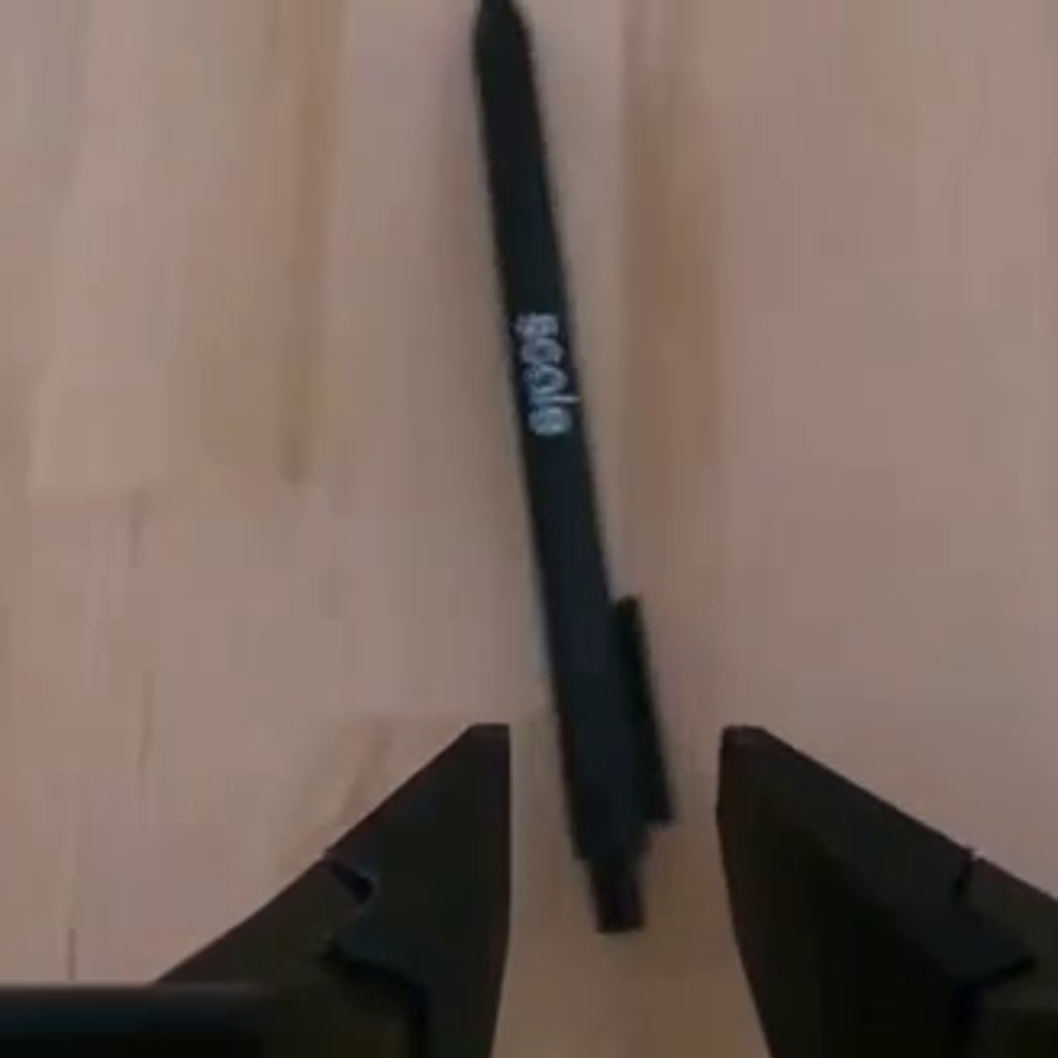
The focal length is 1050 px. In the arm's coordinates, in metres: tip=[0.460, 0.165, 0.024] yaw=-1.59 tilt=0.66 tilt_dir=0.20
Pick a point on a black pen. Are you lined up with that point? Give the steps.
Black pen: at (556, 437)
Where the gripper would land if lowered vertically: (636, 785)
Gap right in the picture ≈ -0.009 m
Gap up in the picture ≈ 0.046 m
Picture right, in the arm's axes = (cos(yaw), sin(yaw)) = (cos(-1.59), sin(-1.59)) = (-0.019, -1.000)
Picture up, in the arm's axes = (-sin(yaw), cos(yaw)) = (1.000, -0.019)
Move = gap right * picture right + gap up * picture up = -0.009 * (-0.019, -1.000) + 0.046 * (1.000, -0.019) = (0.046, 0.008) m
Target = tip + move = (0.460, 0.165) + (0.046, 0.008) = (0.506, 0.173) m
Length of the move = sqrt(0.046^2 + 0.008^2) = 0.047 m
Lined up (within 0.02 m)? 0.047 >= 0.02, so no
